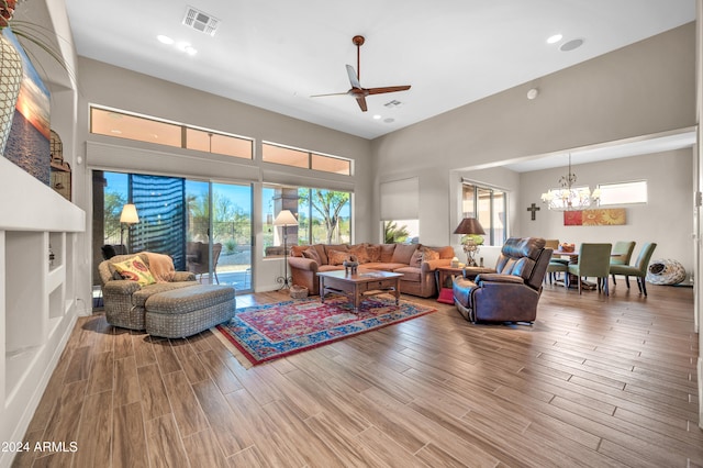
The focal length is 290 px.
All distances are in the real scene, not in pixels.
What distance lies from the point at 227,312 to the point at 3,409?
2213mm

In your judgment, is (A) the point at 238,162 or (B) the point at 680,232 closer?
(A) the point at 238,162

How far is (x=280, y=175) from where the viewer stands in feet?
19.4

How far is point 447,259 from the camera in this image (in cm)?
555

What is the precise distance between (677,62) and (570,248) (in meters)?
3.93

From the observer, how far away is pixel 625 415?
5.88 ft

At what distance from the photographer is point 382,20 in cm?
331

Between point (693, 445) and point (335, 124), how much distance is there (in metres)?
6.53

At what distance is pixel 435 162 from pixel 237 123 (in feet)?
13.2

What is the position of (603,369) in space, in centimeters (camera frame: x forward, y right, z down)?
(240, 210, 113)

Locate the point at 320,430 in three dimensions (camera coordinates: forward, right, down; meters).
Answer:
(1.67, -0.18, 1.14)

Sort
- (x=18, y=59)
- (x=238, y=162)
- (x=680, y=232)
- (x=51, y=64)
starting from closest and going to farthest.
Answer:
(x=18, y=59), (x=51, y=64), (x=238, y=162), (x=680, y=232)

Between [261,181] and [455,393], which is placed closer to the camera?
[455,393]

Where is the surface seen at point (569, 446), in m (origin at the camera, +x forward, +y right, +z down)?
(1.54, 1.16, 1.13)

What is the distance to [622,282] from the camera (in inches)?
261

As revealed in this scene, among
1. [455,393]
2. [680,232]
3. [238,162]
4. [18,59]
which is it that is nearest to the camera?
[18,59]

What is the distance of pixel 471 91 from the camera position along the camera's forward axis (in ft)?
16.7

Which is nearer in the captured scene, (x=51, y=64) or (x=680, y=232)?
(x=51, y=64)

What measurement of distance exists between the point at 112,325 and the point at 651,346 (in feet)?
19.4

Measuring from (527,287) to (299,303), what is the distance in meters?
3.17

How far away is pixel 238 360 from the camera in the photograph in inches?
101

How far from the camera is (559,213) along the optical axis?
8484 mm

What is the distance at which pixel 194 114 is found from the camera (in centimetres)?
489
